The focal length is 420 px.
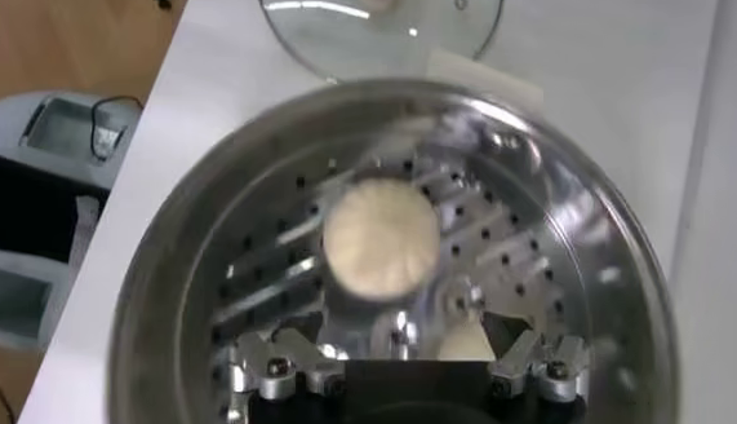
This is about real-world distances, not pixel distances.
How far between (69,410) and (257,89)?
0.363 metres

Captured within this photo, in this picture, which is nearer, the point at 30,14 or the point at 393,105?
the point at 393,105

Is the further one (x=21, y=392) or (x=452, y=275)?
(x=21, y=392)

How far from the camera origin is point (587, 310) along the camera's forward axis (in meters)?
0.283

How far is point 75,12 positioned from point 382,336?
134.5 centimetres

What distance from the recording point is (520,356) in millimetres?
160

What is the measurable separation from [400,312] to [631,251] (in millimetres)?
145

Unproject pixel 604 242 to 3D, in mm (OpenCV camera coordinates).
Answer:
(137, 18, 239)

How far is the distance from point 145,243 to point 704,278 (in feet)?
1.757

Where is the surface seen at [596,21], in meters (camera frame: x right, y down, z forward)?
(0.271, -0.225, 0.493)

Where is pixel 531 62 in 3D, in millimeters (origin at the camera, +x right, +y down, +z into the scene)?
(187, -171, 481)

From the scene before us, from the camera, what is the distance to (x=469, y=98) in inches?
9.93

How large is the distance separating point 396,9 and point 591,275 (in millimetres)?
359

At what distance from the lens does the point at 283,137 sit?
0.252 m

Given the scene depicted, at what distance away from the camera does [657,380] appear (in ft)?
0.717

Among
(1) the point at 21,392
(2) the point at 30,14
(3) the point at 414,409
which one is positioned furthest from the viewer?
(2) the point at 30,14

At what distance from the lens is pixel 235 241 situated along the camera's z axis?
0.947ft

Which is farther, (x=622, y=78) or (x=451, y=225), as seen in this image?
(x=622, y=78)

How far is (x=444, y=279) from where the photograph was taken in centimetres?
29.2

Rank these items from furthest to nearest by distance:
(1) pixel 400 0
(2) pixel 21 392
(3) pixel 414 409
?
(2) pixel 21 392 > (1) pixel 400 0 > (3) pixel 414 409

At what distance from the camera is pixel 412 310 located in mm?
288

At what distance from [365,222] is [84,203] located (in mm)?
800

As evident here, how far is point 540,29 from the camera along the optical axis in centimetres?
48.7
